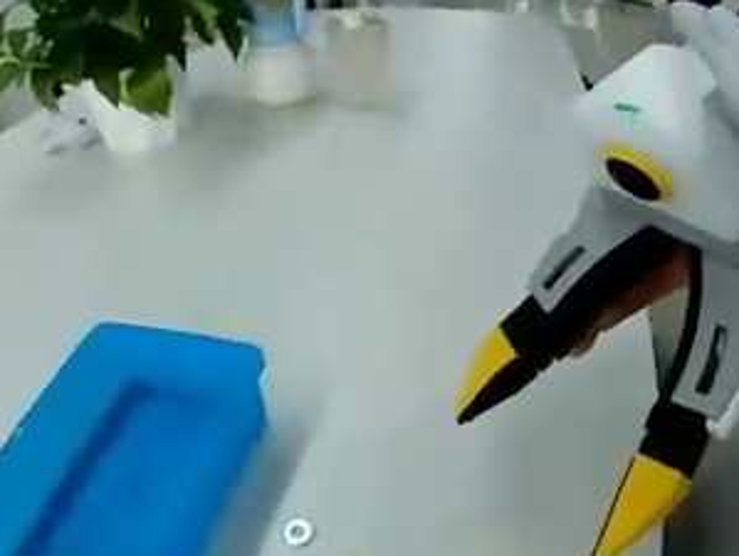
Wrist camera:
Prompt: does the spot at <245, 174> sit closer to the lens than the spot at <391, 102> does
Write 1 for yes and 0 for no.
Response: 1

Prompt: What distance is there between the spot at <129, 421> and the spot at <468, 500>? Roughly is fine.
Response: Looks like 213 mm.

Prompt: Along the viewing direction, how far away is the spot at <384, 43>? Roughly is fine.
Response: Somewhere near 659 mm.

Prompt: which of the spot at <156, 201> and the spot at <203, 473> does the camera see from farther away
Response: Probably the spot at <156, 201>.

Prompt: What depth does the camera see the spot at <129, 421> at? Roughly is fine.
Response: Its depth is about 298 mm.

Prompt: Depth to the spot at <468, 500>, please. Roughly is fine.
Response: Roughly 257 mm from the viewpoint.

